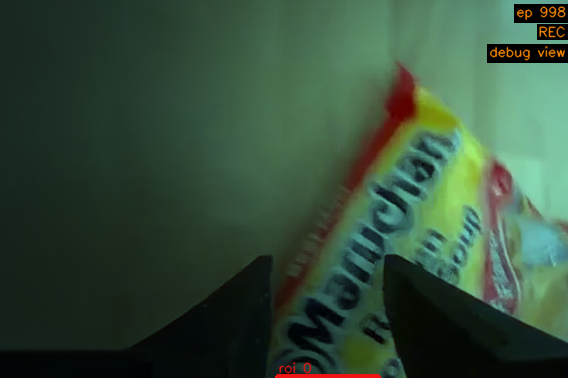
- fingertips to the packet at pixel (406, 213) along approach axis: 1.1 cm
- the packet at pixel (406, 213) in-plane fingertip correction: Right: 2.3 cm, then up: 1.3 cm
